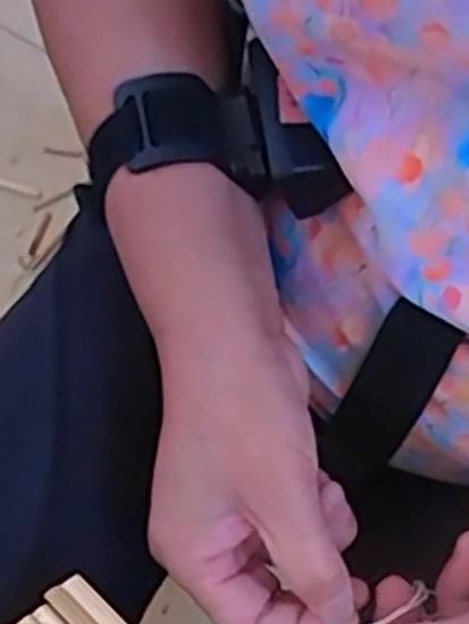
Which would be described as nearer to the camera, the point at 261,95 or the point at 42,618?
the point at 42,618

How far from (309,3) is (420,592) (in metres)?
0.198

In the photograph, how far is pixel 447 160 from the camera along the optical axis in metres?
0.300

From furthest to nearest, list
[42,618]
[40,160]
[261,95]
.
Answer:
[40,160]
[261,95]
[42,618]

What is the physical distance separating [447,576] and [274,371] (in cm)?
9.4

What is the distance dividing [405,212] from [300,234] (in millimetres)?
73

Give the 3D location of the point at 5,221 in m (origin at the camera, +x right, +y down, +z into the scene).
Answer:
(-0.208, -0.081, 0.833)

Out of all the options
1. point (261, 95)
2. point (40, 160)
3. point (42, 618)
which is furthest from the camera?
point (40, 160)

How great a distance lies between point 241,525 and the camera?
1.019 feet

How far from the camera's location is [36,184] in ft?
2.780

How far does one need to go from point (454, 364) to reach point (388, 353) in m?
0.026

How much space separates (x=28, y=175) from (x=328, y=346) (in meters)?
0.551

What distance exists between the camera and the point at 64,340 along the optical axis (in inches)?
14.04

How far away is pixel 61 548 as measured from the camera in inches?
12.71

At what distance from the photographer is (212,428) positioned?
29.9 centimetres

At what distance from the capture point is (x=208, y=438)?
11.78 inches

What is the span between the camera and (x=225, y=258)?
1.069 feet

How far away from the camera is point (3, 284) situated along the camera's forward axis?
818mm

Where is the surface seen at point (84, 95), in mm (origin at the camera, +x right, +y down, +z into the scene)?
(-56, -81, 349)

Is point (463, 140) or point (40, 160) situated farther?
point (40, 160)

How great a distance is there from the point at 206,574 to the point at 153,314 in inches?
3.72

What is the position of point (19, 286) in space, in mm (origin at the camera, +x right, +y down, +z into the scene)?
(-192, -22, 816)
